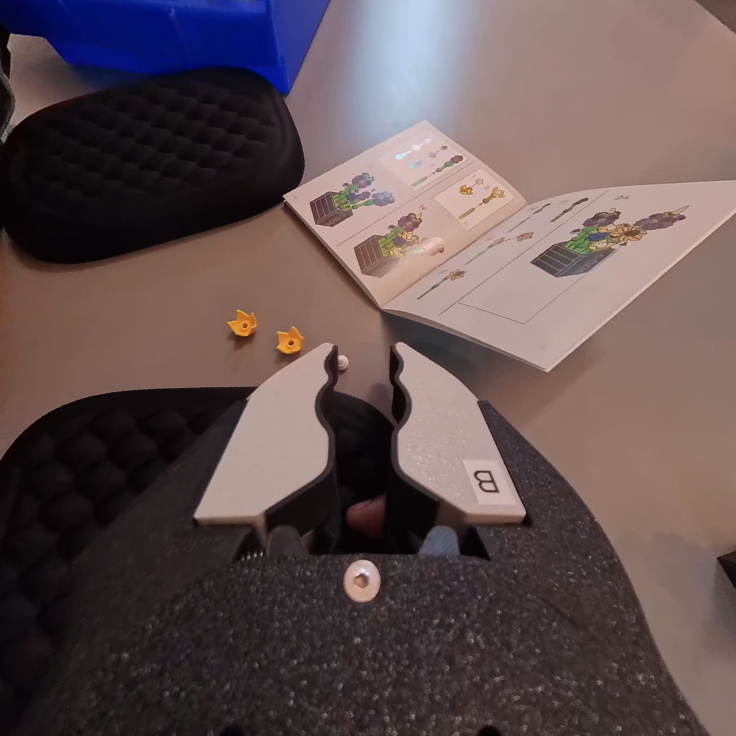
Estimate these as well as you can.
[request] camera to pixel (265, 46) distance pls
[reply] 19.7 centimeters.
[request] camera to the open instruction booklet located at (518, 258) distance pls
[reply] 14.0 centimeters.
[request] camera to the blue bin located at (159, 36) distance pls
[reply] 20.1 centimeters.
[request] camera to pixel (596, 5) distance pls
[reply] 26.4 centimeters.
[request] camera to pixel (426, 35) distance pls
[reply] 25.3 centimeters.
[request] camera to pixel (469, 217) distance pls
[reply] 18.9 centimeters.
